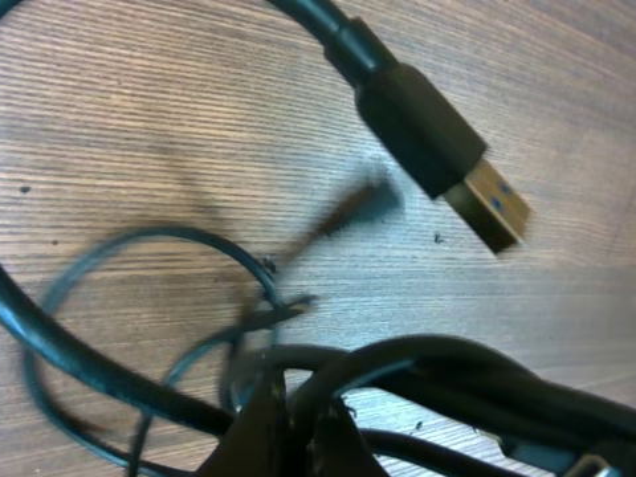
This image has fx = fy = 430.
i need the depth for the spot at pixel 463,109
0.235 m
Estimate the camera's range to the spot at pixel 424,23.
0.207 m
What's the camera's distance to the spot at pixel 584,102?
0.284 m
